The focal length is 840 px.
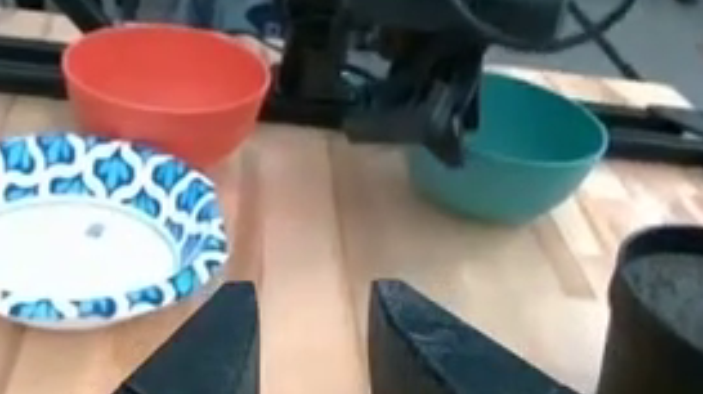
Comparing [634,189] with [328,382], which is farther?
[634,189]

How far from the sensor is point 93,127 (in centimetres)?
56.7

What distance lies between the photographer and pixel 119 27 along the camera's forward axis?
0.664m

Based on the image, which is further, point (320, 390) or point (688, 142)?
point (688, 142)

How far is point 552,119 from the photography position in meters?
0.688

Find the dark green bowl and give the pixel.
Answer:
(513, 153)

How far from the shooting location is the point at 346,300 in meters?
0.519

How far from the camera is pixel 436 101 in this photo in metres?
0.453

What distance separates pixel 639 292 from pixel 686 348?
47 mm

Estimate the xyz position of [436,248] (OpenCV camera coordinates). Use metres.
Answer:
(0.056, 0.035, 0.588)

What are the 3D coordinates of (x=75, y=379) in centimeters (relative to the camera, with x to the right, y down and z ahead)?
(-14.1, 9.4, 41.7)

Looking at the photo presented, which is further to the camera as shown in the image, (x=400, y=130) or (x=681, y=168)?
(x=681, y=168)

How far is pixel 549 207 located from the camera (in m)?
0.622

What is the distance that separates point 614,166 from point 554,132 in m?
0.097

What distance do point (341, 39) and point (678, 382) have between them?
0.393 meters

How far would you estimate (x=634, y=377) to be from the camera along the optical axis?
420 mm

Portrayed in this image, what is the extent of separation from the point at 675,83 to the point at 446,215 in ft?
9.793

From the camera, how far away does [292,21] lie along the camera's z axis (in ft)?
2.235
